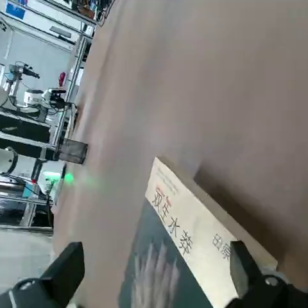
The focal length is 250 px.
How far back from the lens is the dark-grey paperback at pixel (172, 257)? Use mm. Just the number.
237
Given pixel (274, 62) and pixel (305, 179), return the one closer to the camera.
pixel (305, 179)
Which has more distance from the camera: pixel (43, 169) or pixel (133, 228)?
pixel (43, 169)
